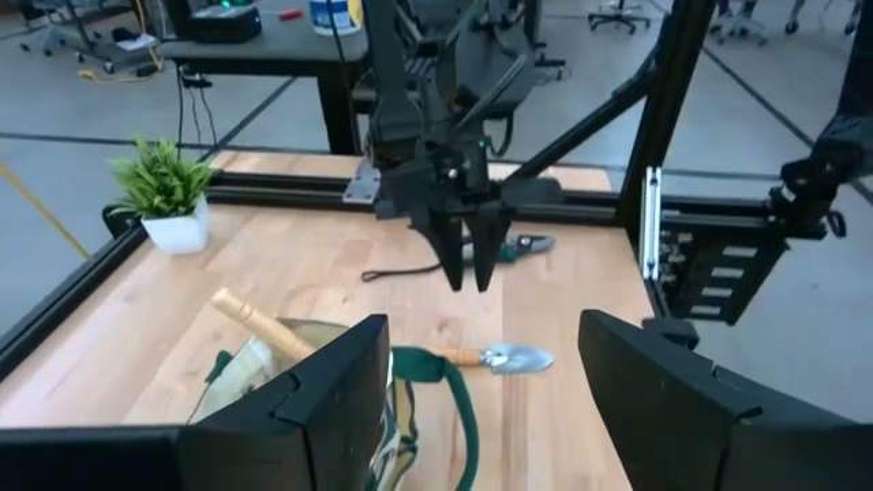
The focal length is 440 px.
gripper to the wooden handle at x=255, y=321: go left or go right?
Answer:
Left.
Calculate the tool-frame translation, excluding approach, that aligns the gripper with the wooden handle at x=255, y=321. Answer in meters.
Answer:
Left 0.15 m / down 0.11 m.
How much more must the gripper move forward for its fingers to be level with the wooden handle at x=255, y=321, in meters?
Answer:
Roughly 0.20 m.
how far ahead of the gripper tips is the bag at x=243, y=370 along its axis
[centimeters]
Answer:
Roughly 18 cm.
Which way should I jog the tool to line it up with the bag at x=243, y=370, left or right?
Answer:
Left.
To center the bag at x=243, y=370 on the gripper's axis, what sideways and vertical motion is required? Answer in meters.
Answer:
Left 0.16 m / down 0.14 m.
